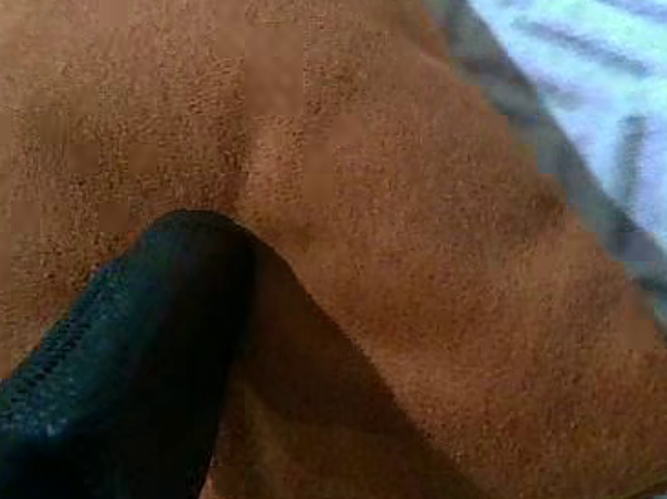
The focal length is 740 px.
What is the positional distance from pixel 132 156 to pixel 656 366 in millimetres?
76

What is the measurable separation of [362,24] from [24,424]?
74mm

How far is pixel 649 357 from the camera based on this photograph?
9.1cm

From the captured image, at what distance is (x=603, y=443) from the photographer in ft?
0.299

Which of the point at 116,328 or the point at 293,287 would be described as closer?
the point at 116,328

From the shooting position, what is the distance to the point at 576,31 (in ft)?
0.477

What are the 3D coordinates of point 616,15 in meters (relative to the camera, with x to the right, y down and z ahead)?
(0.057, -0.047, 0.140)

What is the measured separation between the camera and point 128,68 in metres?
0.109

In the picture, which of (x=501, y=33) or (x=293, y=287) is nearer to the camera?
(x=293, y=287)

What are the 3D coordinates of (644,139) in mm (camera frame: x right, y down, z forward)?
(57, -20, 130)

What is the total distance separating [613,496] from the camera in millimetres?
94

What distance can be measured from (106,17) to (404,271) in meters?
0.059

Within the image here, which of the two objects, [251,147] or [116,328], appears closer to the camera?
[116,328]

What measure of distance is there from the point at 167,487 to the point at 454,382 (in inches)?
1.51

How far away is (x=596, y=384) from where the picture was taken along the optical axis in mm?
92

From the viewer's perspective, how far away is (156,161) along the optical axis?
107mm

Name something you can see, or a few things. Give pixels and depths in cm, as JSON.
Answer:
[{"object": "pillow", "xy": [110, 0], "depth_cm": 11.4}]

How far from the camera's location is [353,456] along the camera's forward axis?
0.103m
